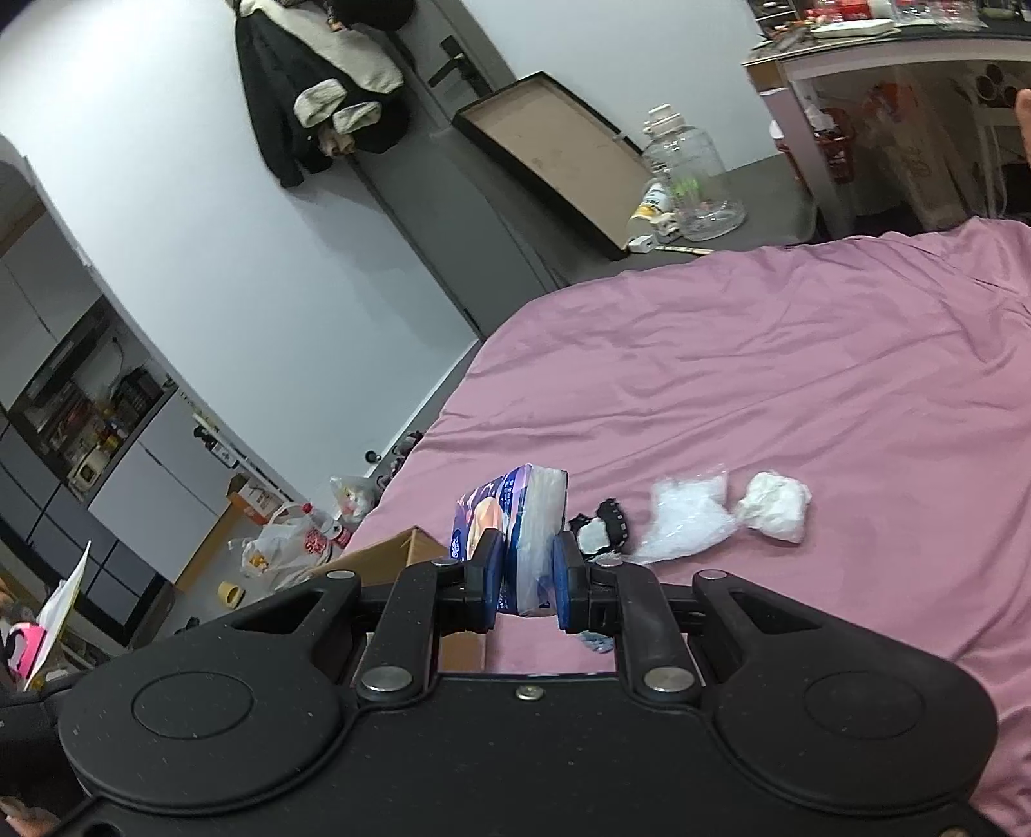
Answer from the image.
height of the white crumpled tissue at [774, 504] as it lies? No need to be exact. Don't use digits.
thirty-nine millimetres

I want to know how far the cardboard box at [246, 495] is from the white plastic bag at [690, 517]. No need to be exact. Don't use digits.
one thousand eight hundred eighty-three millimetres

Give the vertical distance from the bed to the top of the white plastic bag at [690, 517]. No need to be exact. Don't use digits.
thirty-three millimetres

